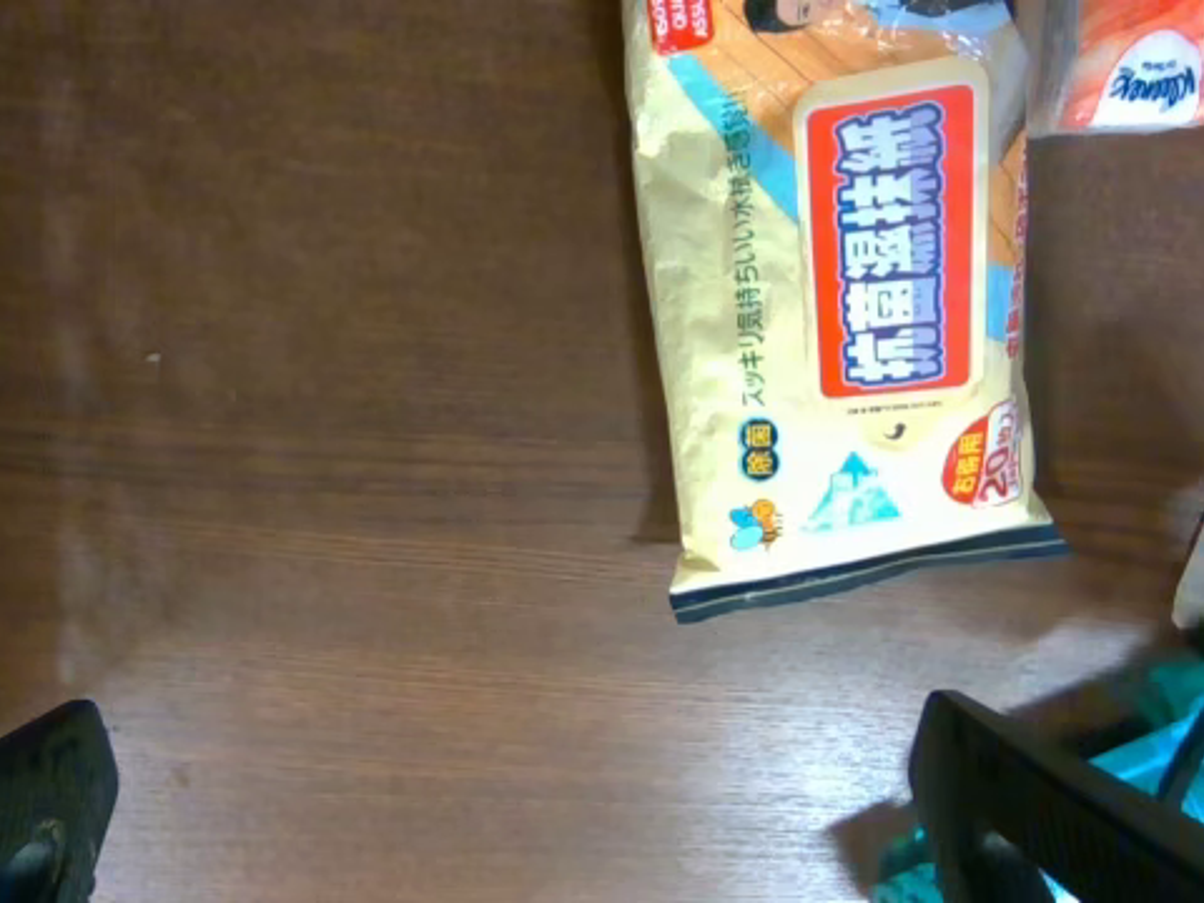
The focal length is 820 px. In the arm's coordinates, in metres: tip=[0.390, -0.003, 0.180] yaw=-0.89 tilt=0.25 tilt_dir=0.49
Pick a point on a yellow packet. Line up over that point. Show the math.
Yellow packet: pixel (826, 109)
Spot straight below the gripper: (491, 436)
Gap right in the image ≈ 0.093 m
Gap up in the image ≈ 0.101 m
Image right, in the arm's axes = (cos(yaw), sin(yaw)) = (cos(-0.89), sin(-0.89)) = (0.629, -0.777)
Image up, in the arm's axes = (-sin(yaw), cos(yaw)) = (0.777, 0.629)
Move = gap right · image right + gap up · image up = 0.093 · (0.629, -0.777) + 0.101 · (0.777, 0.629) = (0.137, -0.009) m
New position = tip + move = (0.390, -0.003) + (0.137, -0.009) = (0.527, -0.012) m
Distance to move = √(0.137² + (-0.009)²) = 0.137 m
Lined up before the move (within 0.02 m)? 0.137 ≥ 0.02, so no
